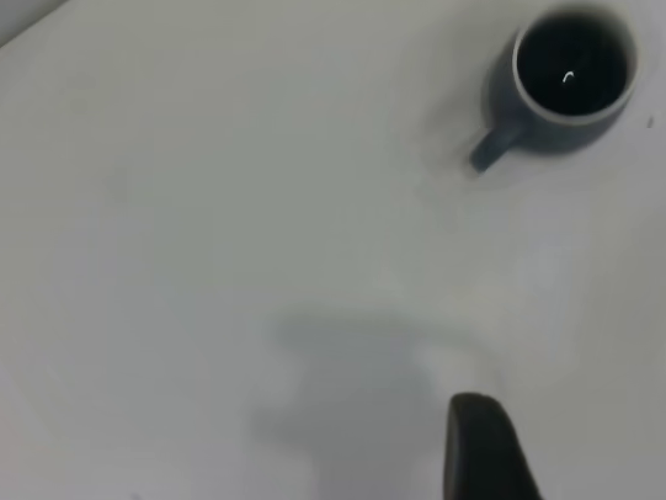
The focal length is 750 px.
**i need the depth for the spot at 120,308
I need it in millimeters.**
605mm

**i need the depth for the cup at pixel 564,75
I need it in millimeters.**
548mm

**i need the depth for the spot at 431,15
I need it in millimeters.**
601mm

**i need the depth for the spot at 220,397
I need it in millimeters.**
589mm

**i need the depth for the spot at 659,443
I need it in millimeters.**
554mm

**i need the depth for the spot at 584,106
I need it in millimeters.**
537mm

